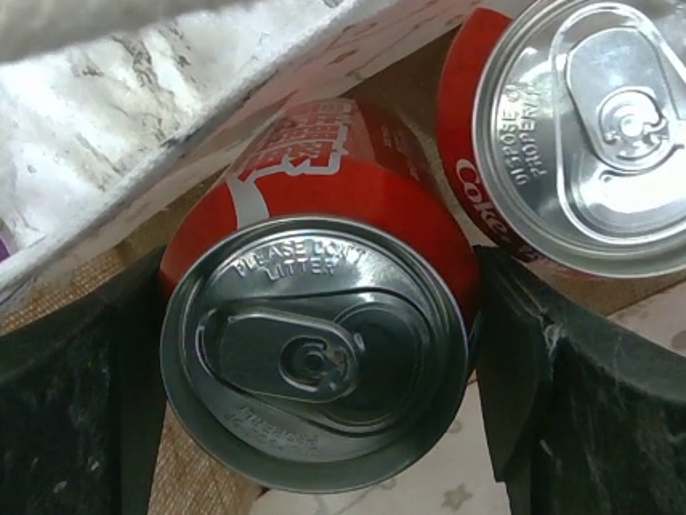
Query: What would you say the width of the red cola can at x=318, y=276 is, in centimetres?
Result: about 5.5 centimetres
